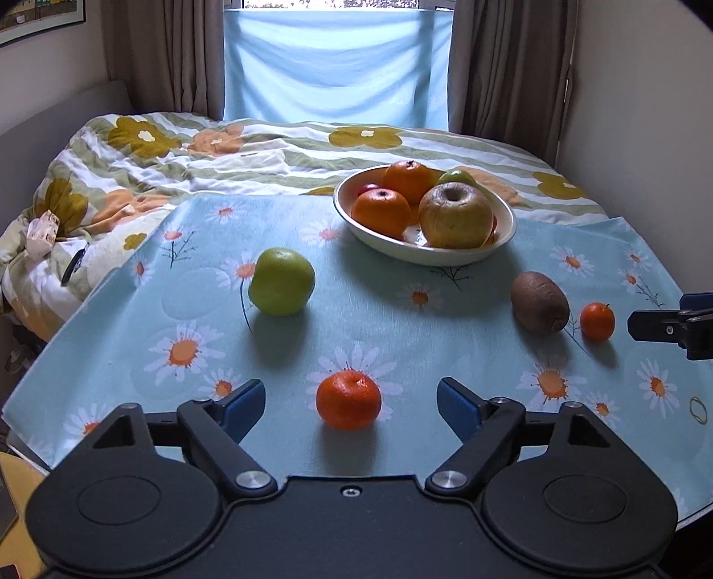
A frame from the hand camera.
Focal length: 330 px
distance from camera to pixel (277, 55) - 1233 mm
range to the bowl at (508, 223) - 321 mm
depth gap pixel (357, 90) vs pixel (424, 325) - 1093 mm
